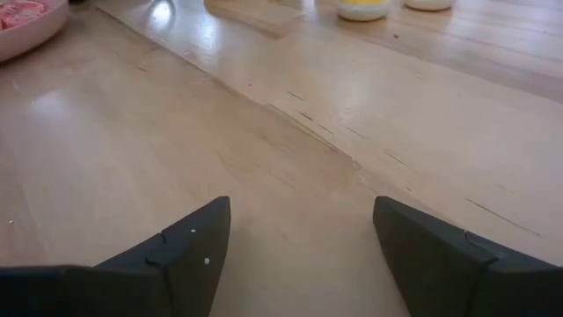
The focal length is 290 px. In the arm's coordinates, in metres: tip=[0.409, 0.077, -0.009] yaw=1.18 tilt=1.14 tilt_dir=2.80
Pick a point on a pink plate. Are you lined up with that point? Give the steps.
Pink plate: pixel (26, 35)
Going straight down, the gripper lands at: (309, 222)
Gap right in the image: about -0.239 m
Gap up in the image: about 0.197 m
Image right, in the arm's axes = (cos(yaw), sin(yaw)) = (cos(1.18), sin(1.18)) = (0.381, 0.925)
Image up, in the arm's axes = (-sin(yaw), cos(yaw)) = (-0.925, 0.381)
Move = gap right * image right + gap up * image up = -0.239 * (0.381, 0.925) + 0.197 * (-0.925, 0.381) = (-0.273, -0.146) m
Goal = tip + move = (0.409, 0.077) + (-0.273, -0.146) = (0.136, -0.069) m
Distance to move = sqrt((-0.273)^2 + (-0.146)^2) = 0.310 m
Lined up (within 0.02 m)? 0.310 >= 0.02, so no
